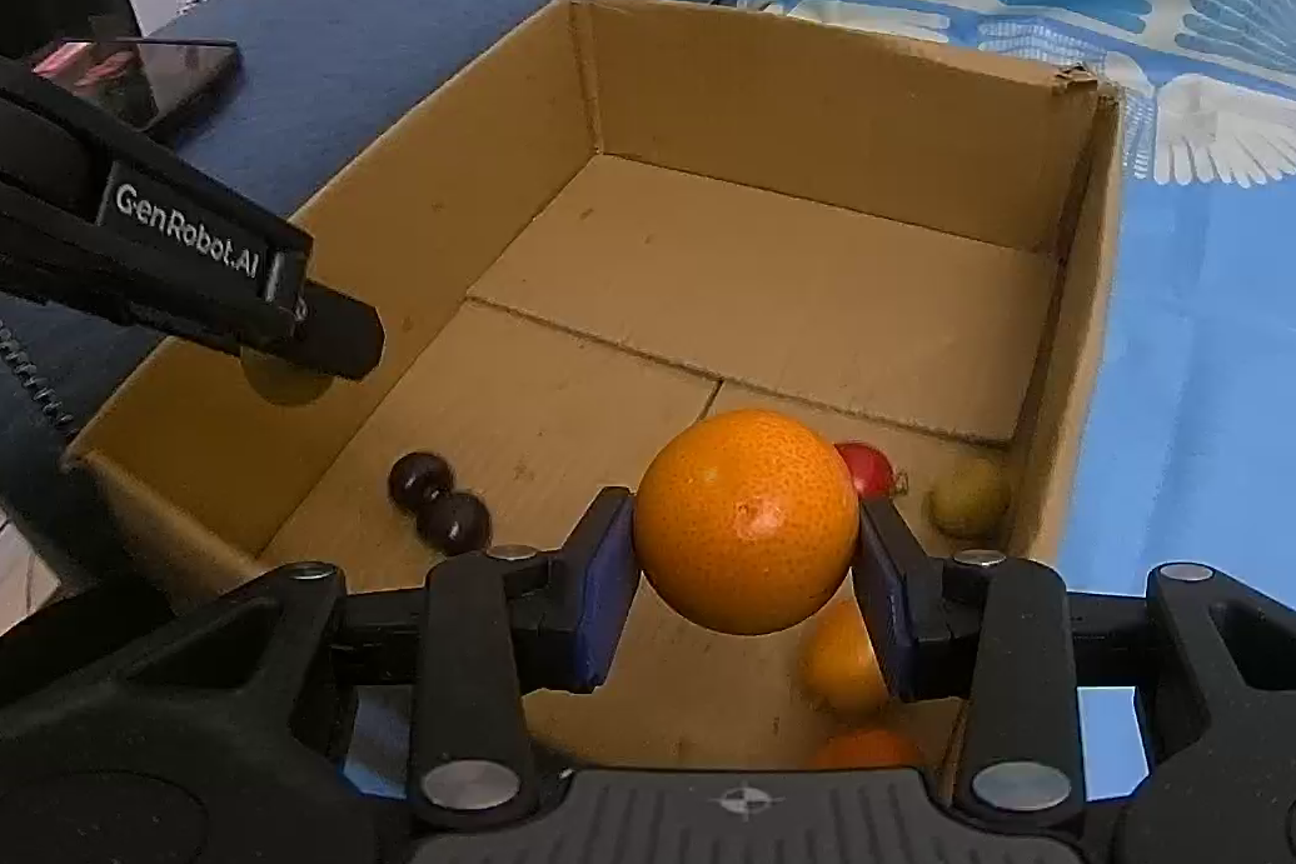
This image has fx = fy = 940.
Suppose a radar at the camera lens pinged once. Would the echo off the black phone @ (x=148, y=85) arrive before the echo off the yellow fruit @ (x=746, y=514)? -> no
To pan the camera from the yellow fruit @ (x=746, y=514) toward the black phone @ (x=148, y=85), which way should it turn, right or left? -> left
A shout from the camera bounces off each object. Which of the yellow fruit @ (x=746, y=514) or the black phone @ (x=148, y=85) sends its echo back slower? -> the black phone
